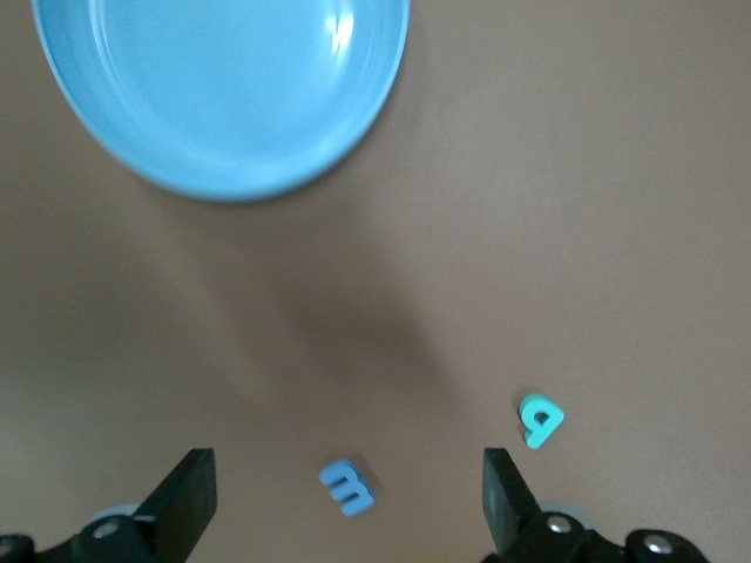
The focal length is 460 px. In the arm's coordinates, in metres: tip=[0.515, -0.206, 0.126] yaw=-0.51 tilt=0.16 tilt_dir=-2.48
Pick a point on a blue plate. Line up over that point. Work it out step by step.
Blue plate: at (230, 100)
Spot straight below the gripper: (375, 335)
Error right in the image ≈ -0.080 m
Error up in the image ≈ 0.144 m
Image right, in the arm's axes = (cos(yaw), sin(yaw)) = (cos(-0.51), sin(-0.51)) = (0.873, -0.488)
Image up, in the arm's axes = (-sin(yaw), cos(yaw)) = (0.488, 0.873)
Move = error right × image right + error up × image up = -0.080 × (0.873, -0.488) + 0.144 × (0.488, 0.873) = (0.000, 0.165) m
Target = tip + move = (0.515, -0.206) + (0.000, 0.165) = (0.515, -0.041) m
Length of the move = √(0.000² + 0.165²) = 0.165 m
Already lined up (within 0.02 m)? 0.165 ≥ 0.02, so no
